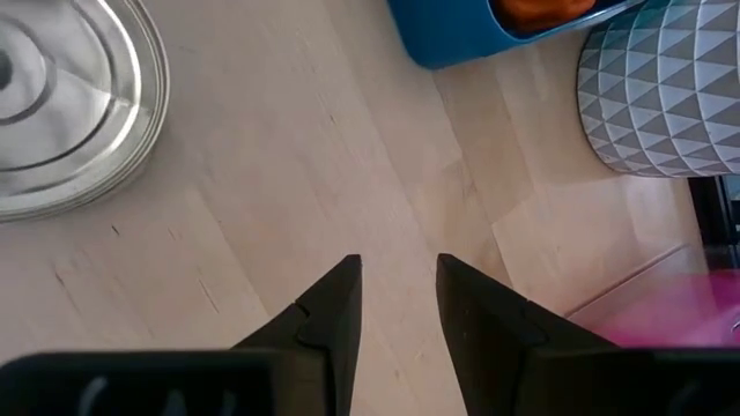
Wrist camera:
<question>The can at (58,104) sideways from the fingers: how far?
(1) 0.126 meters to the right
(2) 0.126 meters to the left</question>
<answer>2</answer>
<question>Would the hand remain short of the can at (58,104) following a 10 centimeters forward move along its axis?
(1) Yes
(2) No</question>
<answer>2</answer>
